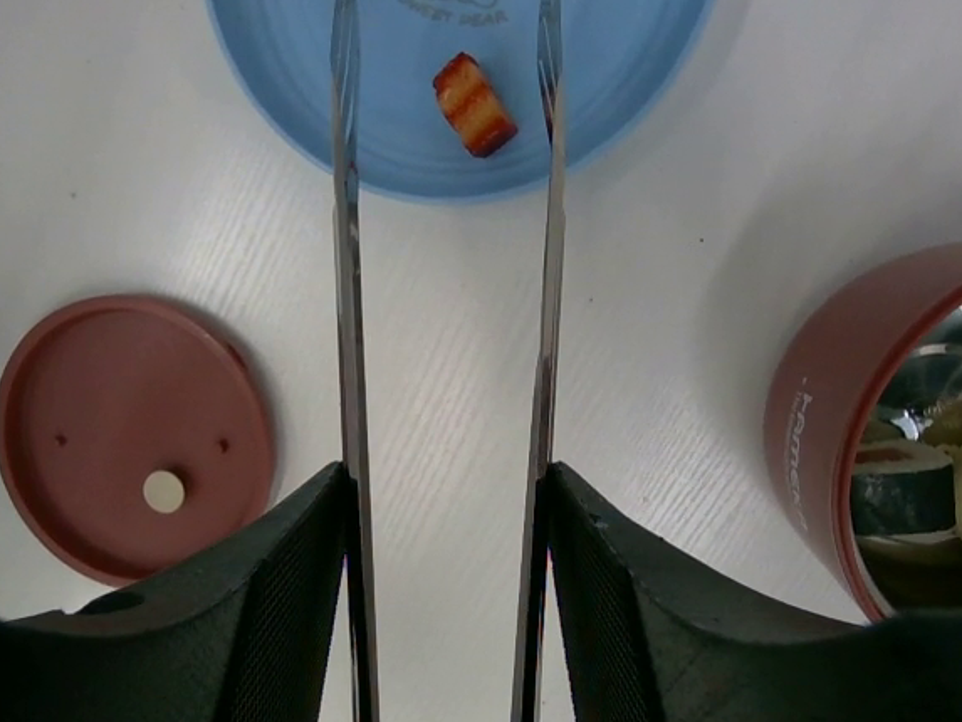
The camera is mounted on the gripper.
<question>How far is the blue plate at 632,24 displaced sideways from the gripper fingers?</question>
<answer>7cm right</answer>
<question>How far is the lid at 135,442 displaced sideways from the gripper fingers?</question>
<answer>16cm left</answer>
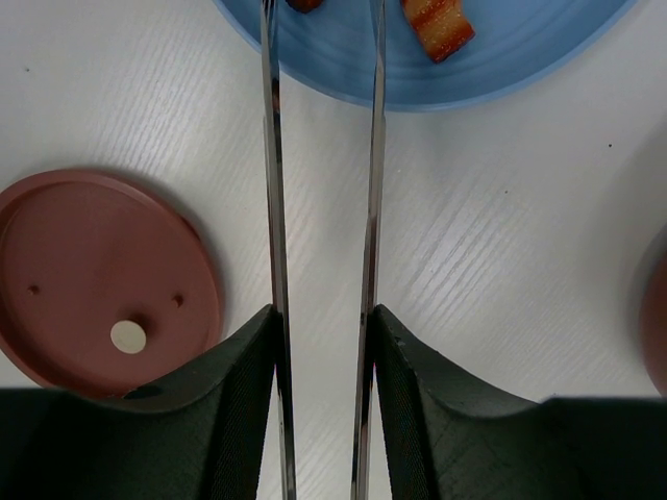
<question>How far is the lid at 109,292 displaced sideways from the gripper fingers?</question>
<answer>12cm left</answer>
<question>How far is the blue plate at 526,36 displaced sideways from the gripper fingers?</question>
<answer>9cm right</answer>
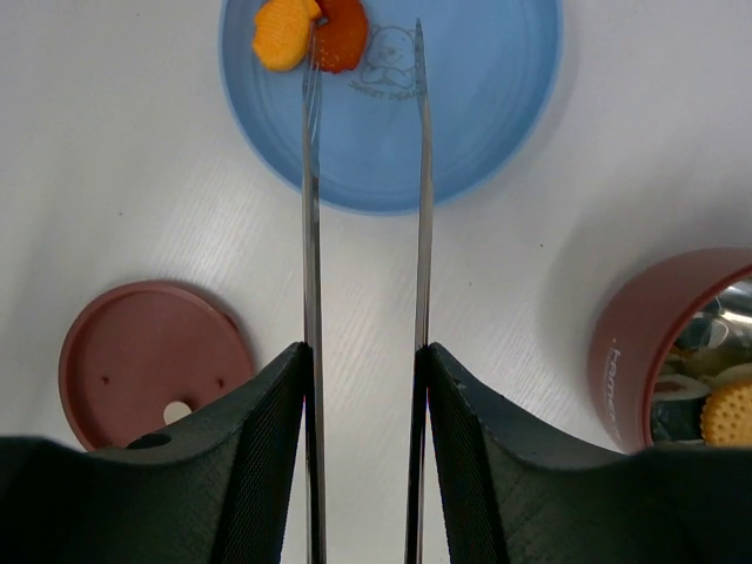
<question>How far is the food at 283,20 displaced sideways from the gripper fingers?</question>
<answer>5cm left</answer>
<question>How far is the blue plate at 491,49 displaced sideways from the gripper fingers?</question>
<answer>8cm right</answer>
